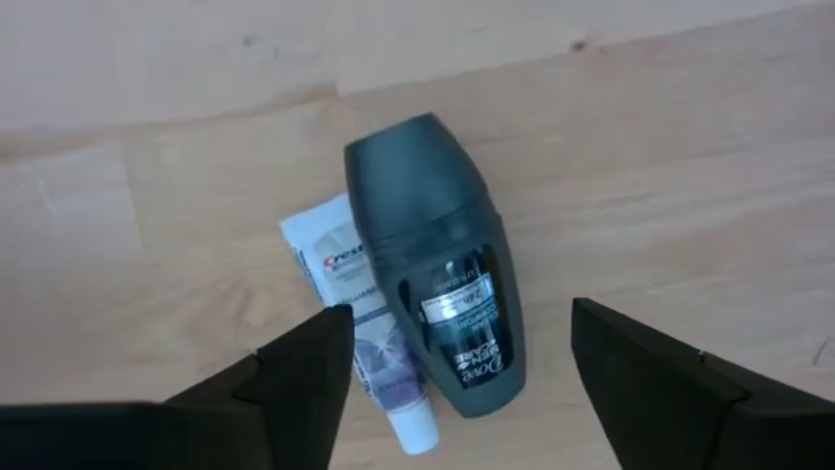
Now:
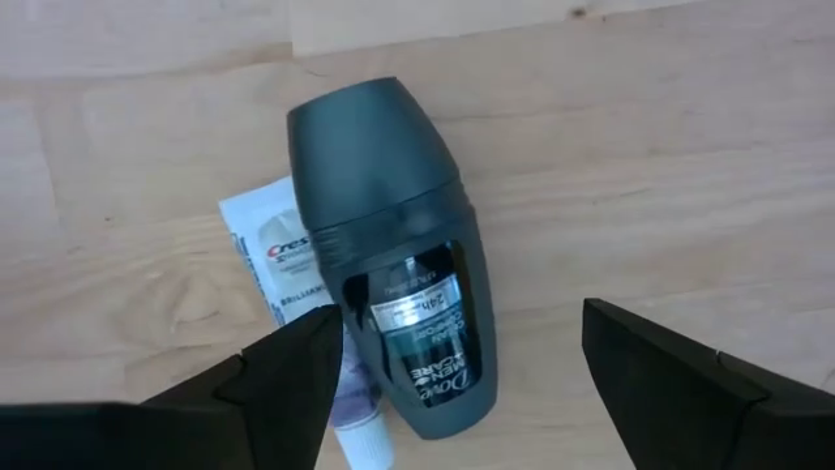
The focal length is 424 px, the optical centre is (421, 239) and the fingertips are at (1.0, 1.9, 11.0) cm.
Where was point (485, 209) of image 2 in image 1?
[510, 215]
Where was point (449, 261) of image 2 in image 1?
[481, 263]
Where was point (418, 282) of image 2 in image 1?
[459, 280]
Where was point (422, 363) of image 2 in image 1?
[460, 350]
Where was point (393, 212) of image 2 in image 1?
[435, 224]
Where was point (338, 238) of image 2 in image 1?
[391, 247]
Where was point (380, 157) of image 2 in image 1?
[423, 180]
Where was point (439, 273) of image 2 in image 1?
[475, 272]
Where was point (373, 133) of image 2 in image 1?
[418, 161]
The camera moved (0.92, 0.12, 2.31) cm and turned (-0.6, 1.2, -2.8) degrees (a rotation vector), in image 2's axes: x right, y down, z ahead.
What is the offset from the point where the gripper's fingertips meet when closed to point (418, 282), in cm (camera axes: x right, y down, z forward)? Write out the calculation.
In image 1: (459, 280)
Lens distortion: small
Corrected for the turn = (459, 280) rotated by (0.6, -1.2, 2.8) degrees = (448, 277)
Parallax in x = 448 - 418 = 30 px
Pixels from centre = 448 - 421 = 27 px
Depth = (focal length · move right - pixels from centre · move ahead) / parallax = (424 · 0.92 - 27 · 2.31) / 30 = (390.08 - 62.37) / 30 = 327.71 / 30 = 10.9 cm
Right of the camera = (x - centre x) · depth / focal length = (418 - 421) · 10.9 / 424 = -0.1 cm
Down from the camera = (y - centre y) · depth / focal length = (282 - 239) · 10.9 / 424 = 1.1 cm
From the fingertips = (right, down, depth) - fingertips = (-0.1, 1.1, 10.9) - (1.0, 1.9, 11.0) = (-1.1, -0.8, -0.1) cm
Between the fingers? yes
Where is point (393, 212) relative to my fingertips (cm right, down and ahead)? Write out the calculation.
In image 1: (435, 224)
Lens distortion: small
Corrected for the turn = (435, 224) rotated by (0.6, -1.2, 2.8) degrees = (427, 220)
Parallax in x = 427 - 393 = 34 px
Pixels from centre = 427 - 421 = 6 px
Depth = (focal length · move right - pixels from centre · move ahead) / parallax = (424 · 0.92 - 6 · 2.31) / 34 = (390.08 - 13.86) / 34 = 376.22 / 34 = 11.1 cm
Right of the camera = (x - centre x) · depth / focal length = (393 - 421) · 11.1 / 424 = -0.7 cm
Down from the camera = (y - centre y) · depth / focal length = (212 - 239) · 11.1 / 424 = -0.7 cm
From the fingertips = (right, down, depth) - fingertips = (-0.7, -0.7, 11.1) - (1.0, 1.9, 11.0) = (-1.7, -2.6, 0.1) cm
Between the fingers? no
